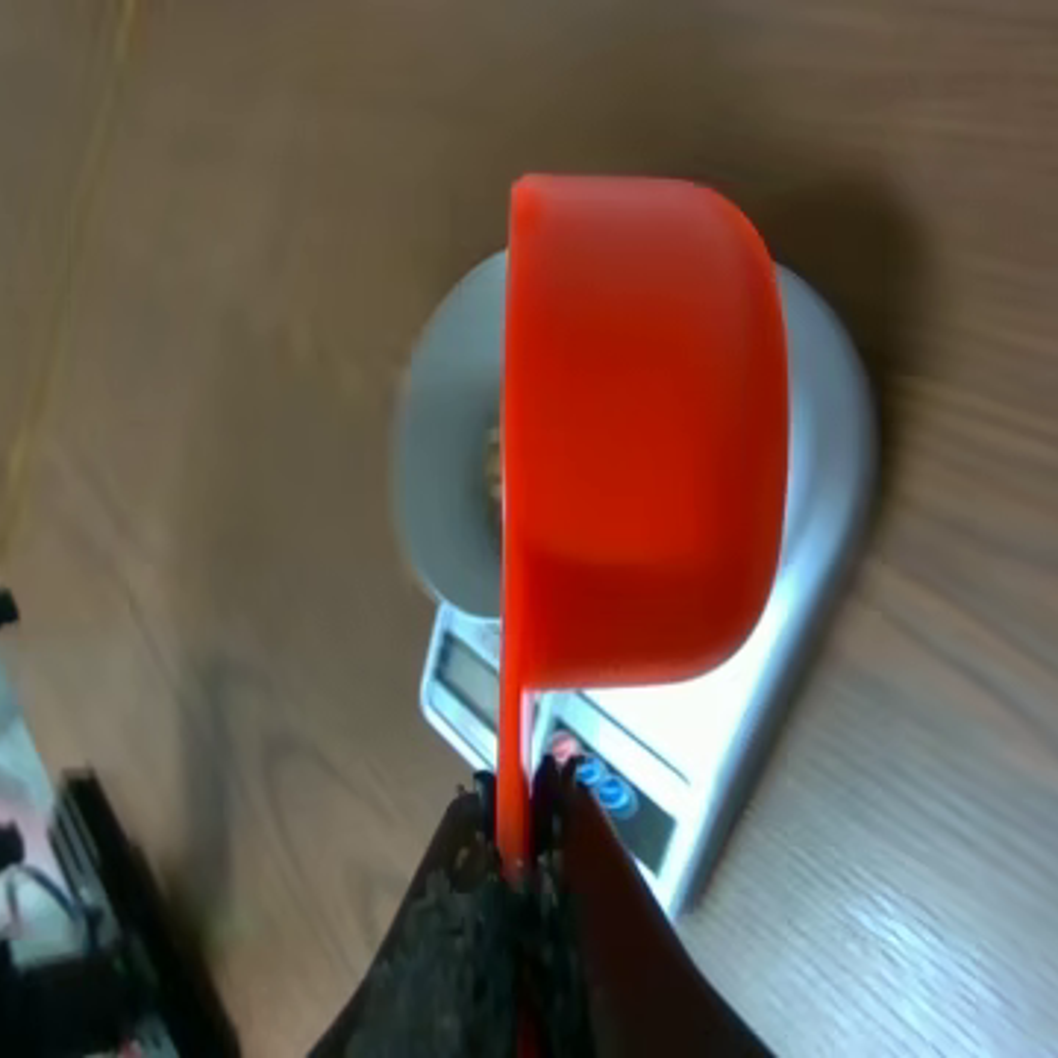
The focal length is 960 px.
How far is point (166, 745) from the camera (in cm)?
64.7
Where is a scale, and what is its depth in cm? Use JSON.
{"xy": [665, 739], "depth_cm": 31.6}
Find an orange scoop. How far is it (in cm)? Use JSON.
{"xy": [645, 333], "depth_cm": 9.2}
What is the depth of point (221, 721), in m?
0.593
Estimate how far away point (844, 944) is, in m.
0.286
